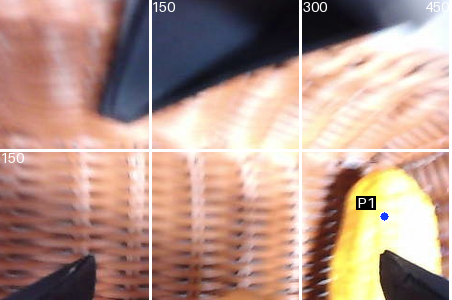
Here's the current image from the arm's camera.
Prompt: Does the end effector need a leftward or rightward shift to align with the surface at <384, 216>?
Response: right

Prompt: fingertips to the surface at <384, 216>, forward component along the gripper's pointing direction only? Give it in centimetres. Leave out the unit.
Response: 6.8

